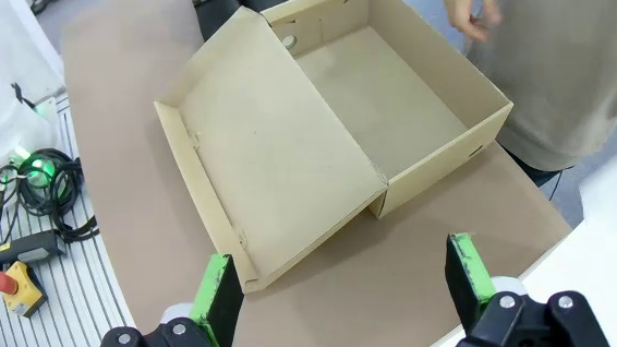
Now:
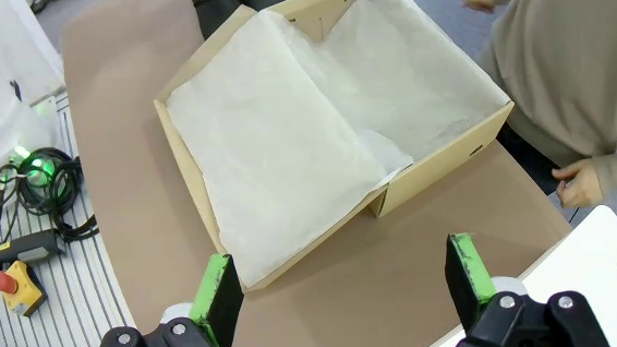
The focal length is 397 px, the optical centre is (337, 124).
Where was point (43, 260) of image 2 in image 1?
[43, 260]
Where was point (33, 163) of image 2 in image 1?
[33, 163]
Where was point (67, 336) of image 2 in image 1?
[67, 337]
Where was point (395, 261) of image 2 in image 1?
[395, 262]
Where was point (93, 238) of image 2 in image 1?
[93, 239]
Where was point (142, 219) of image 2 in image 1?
[142, 220]
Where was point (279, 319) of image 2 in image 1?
[279, 319]
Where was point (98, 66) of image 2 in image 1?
[99, 67]
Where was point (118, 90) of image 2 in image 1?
[118, 91]
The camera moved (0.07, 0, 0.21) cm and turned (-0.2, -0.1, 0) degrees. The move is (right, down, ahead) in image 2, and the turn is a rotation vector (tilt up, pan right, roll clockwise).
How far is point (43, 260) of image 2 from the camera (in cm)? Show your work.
Same point in image 1: (43, 260)
Lens distortion: too large to triangulate
Depth ≈ 57.8 cm
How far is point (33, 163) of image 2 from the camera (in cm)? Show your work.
Same point in image 1: (33, 163)
Lens distortion: too large to triangulate
Depth ≈ 64.8 cm
